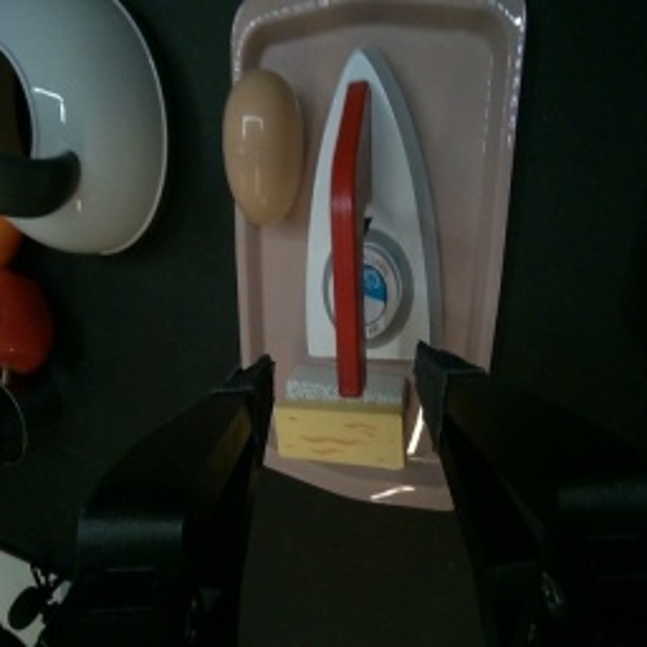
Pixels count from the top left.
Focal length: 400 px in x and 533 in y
If the items were listed from top to bottom as they appear in the image, would the iron come after the egg @ (264,140)? Format: JSON
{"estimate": "yes"}
A curtain is raised over the photo from its bottom edge. Which of the egg @ (264,140) or the iron gets covered first? Format: JSON
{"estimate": "the iron"}
